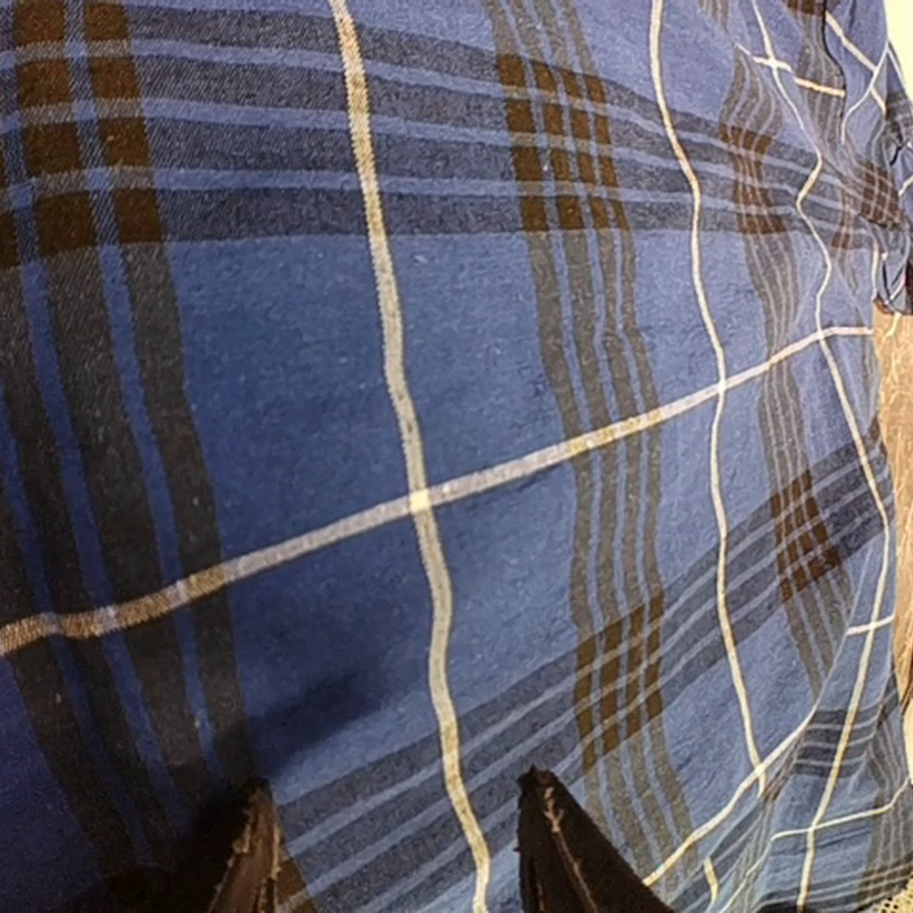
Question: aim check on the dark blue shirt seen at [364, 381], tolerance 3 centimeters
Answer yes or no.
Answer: no

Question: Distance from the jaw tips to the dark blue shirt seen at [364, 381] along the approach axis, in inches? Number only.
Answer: 1.4

